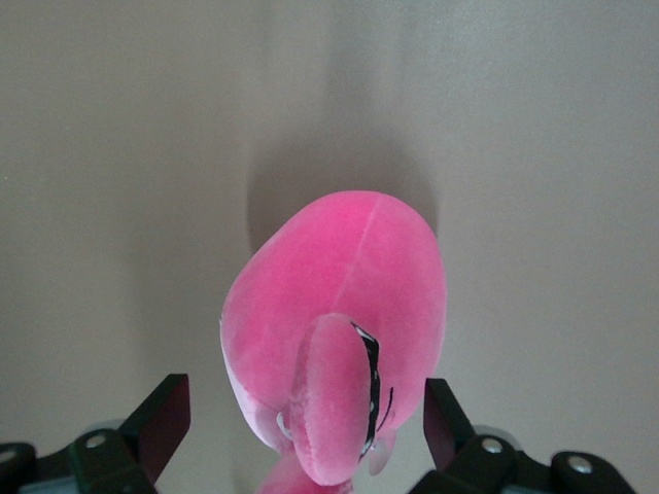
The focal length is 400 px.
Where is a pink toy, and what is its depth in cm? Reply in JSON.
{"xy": [333, 324], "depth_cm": 15.8}
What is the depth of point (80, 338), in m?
0.403
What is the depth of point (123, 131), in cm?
32.6
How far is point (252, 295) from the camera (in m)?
0.229
